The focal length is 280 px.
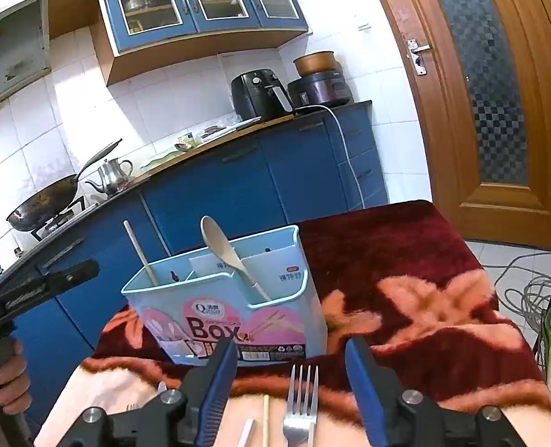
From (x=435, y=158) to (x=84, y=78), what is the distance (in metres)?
1.718

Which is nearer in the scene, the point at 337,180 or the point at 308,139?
the point at 308,139

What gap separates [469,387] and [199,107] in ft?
5.000

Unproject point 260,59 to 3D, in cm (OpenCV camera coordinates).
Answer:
(-10.5, -104.2, 156.0)

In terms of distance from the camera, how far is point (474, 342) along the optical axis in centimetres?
17.5

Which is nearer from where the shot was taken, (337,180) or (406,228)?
(406,228)

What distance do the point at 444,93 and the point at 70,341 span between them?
5.565 feet

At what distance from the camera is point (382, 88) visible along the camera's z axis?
1307mm

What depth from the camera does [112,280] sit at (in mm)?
718

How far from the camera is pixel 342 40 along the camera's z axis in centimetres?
130.8

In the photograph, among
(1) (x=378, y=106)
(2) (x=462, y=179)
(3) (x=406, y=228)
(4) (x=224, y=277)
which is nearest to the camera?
(4) (x=224, y=277)

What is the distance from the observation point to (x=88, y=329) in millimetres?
664

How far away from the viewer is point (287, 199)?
1120 mm

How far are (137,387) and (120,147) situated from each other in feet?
3.868

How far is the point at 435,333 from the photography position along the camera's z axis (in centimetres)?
20.4

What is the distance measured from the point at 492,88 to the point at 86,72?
180.6 centimetres

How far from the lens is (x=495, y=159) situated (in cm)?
98.1

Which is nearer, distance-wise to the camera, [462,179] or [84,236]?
[84,236]

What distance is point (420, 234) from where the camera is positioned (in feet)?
1.183

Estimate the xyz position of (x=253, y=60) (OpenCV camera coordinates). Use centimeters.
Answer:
(-14.6, -101.4, 152.7)

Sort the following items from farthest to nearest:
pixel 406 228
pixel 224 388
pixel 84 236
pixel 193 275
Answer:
pixel 84 236, pixel 406 228, pixel 193 275, pixel 224 388

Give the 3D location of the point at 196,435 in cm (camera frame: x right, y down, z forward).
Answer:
(-2.2, 5.5, 5.7)

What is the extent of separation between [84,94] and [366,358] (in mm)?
1466
